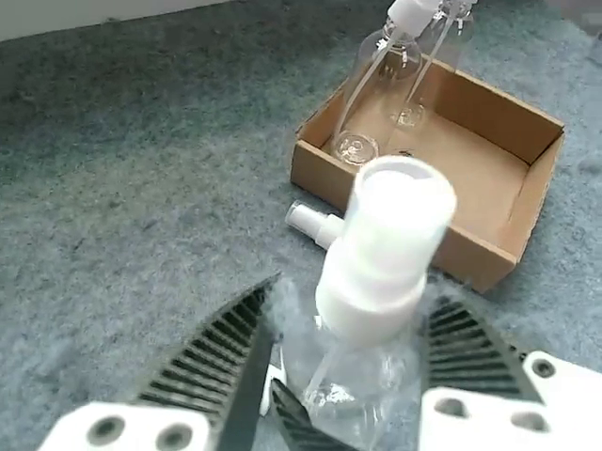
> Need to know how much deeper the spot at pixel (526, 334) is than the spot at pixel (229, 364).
17.3 cm
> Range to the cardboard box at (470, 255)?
25.9 cm
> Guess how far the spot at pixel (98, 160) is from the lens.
29.0 cm
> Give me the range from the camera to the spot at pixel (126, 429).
7.3 cm
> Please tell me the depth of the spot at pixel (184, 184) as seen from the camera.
29.0 cm
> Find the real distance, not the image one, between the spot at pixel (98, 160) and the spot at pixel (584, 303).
34.5 cm
